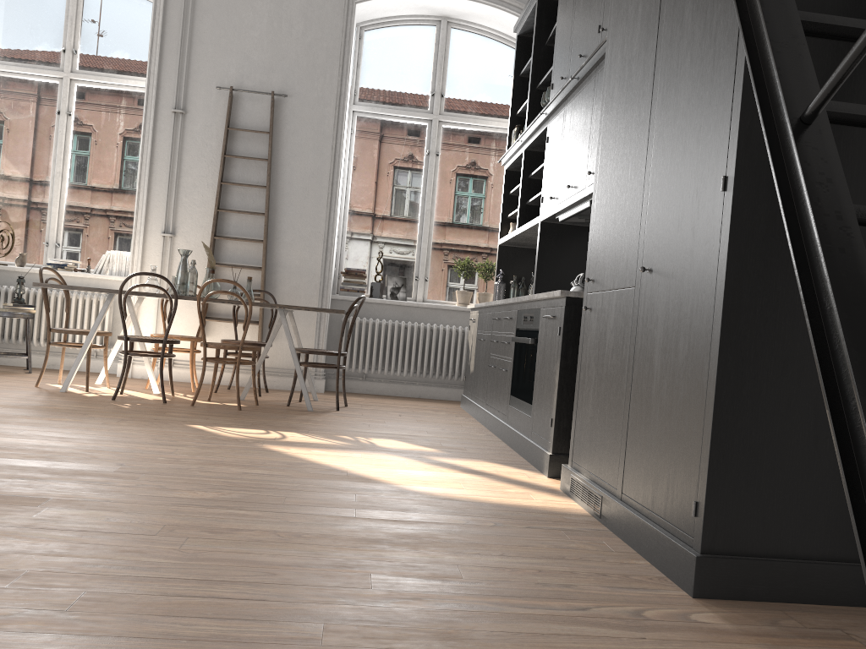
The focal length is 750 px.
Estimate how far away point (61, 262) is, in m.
7.247
